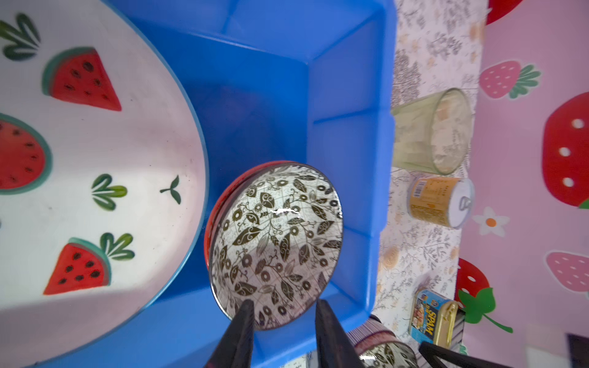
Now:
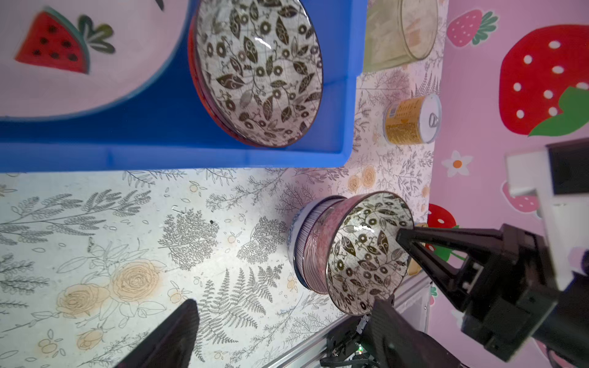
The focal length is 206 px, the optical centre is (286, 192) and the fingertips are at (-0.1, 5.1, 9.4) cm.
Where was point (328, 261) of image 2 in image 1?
out of view
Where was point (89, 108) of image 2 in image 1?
[111, 330]
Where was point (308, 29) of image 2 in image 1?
[327, 188]
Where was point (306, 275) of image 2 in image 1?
out of view
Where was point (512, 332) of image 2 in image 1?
out of view
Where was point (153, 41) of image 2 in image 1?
[171, 236]
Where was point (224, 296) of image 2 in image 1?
out of view
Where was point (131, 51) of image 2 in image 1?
[150, 249]
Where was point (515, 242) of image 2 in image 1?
out of view
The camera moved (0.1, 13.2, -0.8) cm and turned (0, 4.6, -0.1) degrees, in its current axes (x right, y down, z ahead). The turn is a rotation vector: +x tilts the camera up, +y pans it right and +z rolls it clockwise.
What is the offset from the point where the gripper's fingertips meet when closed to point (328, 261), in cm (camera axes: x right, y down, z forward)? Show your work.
In image 1: out of view, so can't triangulate
Depth ≈ 17.9 cm
Right of the camera ≈ 3.6 cm
Down from the camera ≈ 5.5 cm
From the fingertips = (right, down, depth) − fingertips = (3.6, 5.5, 17.9) − (-0.1, 5.1, 9.4) = (3.7, 0.4, 8.5) cm
Would closing now pinch that exact spot? no
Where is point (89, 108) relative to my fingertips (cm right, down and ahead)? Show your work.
In image 1: (111, 330)
Lens distortion: small
With the camera's turn undone = (111, 330) rotated by (0, -4.6, 0.1) degrees = (80, 340)
Shift in y = 340 − 108 = 232 px
Pixels from centre = 340 − 192 = 148 px
Depth = (focal length × move down − pixels from centre × move ahead) ÷ shift = (206 × 13.2 − 148 × (-0.8)) ÷ 232 = (2719.2 − (-118.4)) ÷ 232 = 2837.6 ÷ 232 = 12.2 cm
Right of the camera ≈ -11.6 cm
Down from the camera ≈ -4.7 cm
From the fingertips = (right, down, depth) − fingertips = (-11.6, -4.7, 12.2) − (-0.1, 5.1, 9.4) = (-11.5, -9.8, 2.8) cm
Would closing now pinch that exact spot? no
